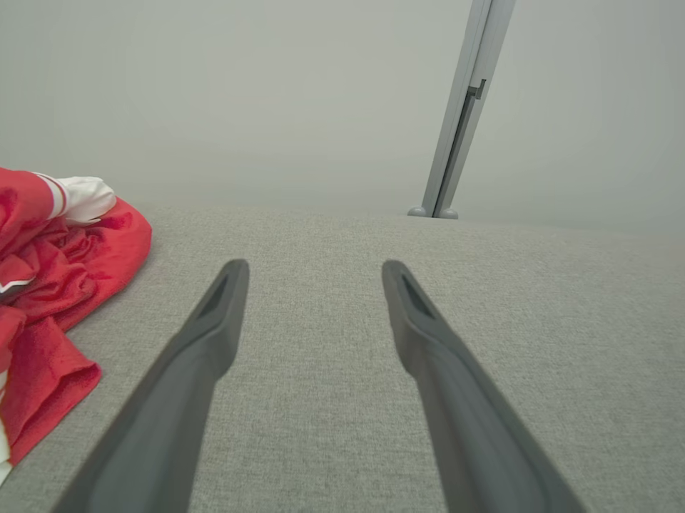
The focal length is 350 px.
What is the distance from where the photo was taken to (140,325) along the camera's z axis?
261 millimetres

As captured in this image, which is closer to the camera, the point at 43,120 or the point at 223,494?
the point at 223,494

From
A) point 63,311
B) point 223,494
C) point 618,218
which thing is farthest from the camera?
point 618,218

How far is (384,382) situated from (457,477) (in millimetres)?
187

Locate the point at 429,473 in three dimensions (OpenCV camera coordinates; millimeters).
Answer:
(49, 122, 198)

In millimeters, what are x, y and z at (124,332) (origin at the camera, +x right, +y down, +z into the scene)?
(-164, 57, 254)

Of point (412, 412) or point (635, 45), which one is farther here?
point (635, 45)

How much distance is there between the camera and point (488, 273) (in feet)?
1.17

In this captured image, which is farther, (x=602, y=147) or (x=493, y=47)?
(x=602, y=147)

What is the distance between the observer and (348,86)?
63.4 centimetres

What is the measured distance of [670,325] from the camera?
316mm

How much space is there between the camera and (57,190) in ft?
0.81

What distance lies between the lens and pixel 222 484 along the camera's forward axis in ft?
0.60

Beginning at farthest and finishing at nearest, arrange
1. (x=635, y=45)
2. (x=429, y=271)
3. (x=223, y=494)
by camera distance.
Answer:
1. (x=635, y=45)
2. (x=429, y=271)
3. (x=223, y=494)

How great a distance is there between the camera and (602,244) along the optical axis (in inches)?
17.69

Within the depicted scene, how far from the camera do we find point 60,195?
25.0 cm

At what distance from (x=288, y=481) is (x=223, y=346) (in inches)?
5.78

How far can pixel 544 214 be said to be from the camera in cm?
78.6

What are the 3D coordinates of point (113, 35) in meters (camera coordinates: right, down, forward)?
(-0.412, -0.399, 0.583)

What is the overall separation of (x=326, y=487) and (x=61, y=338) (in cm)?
19.7

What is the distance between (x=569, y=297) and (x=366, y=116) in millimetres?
482

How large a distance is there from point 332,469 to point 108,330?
19.2 cm

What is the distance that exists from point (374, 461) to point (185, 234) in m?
0.29
